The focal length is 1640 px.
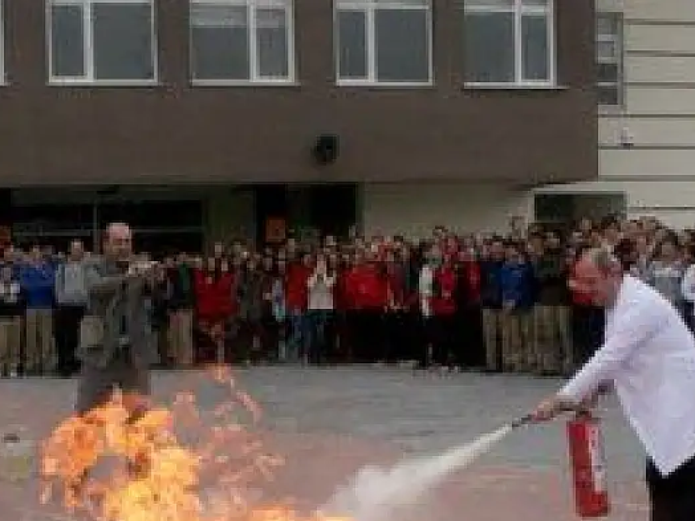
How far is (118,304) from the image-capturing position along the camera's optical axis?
1102 cm

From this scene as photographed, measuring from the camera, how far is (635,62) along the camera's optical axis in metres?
31.3

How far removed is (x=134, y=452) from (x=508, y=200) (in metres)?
21.3

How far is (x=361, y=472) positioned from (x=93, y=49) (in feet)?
52.6

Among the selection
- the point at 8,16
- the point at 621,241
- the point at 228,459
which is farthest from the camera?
the point at 8,16

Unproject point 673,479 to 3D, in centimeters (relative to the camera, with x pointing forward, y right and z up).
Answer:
(783, 156, -105)

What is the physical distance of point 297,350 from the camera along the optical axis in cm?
2568

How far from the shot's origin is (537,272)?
2148 cm

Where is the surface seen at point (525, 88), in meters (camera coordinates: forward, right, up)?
(29.03, 3.16, 3.06)

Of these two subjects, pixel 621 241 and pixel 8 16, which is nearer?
pixel 621 241

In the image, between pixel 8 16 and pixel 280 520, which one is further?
pixel 8 16

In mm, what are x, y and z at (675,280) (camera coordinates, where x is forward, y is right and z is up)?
(19240, 3868, -234)

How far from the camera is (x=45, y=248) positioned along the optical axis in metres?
26.1

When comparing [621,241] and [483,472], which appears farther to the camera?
[621,241]

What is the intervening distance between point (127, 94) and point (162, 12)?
1.49 m

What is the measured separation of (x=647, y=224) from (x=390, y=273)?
5305 millimetres

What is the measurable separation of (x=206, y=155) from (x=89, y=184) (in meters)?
1.98

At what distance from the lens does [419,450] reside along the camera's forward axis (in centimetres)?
1388

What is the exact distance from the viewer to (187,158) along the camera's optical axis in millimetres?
27308

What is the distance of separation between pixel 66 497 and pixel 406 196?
776 inches

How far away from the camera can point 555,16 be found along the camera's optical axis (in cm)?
2930

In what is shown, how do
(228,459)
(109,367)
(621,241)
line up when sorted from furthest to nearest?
(621,241) → (228,459) → (109,367)

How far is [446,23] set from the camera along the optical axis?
28.5m
